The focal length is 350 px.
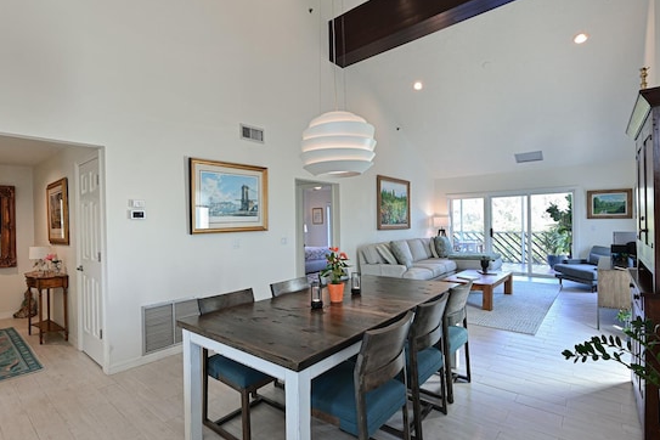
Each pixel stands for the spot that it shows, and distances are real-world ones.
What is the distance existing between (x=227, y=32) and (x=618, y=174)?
7.64 meters

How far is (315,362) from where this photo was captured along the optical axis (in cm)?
155

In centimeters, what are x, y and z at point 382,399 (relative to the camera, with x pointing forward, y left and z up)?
(179, -27, -93)

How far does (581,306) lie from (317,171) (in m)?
5.04

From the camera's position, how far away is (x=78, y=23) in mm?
3036

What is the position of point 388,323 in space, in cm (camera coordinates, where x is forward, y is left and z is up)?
(212, -35, -64)

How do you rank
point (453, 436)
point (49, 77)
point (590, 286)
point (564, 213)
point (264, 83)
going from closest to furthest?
point (453, 436) < point (49, 77) < point (264, 83) < point (590, 286) < point (564, 213)

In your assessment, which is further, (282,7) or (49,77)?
(282,7)

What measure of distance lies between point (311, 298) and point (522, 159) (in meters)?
7.07

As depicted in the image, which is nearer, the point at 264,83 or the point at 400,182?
the point at 264,83

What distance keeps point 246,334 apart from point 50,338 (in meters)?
3.84

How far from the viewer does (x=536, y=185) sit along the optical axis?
7.93m

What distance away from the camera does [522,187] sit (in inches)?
319

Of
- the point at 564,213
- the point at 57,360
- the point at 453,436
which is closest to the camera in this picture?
the point at 453,436

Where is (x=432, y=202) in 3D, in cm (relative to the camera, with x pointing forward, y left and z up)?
(913, -262, 44)

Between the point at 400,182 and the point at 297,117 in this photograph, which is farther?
the point at 400,182

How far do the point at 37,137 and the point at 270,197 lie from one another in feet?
8.13

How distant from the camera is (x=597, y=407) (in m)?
2.52

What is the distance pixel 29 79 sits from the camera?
110 inches

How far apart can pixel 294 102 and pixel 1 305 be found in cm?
519

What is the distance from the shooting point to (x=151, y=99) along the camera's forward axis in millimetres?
3513

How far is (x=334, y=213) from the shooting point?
596 cm

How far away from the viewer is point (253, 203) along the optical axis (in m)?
4.46
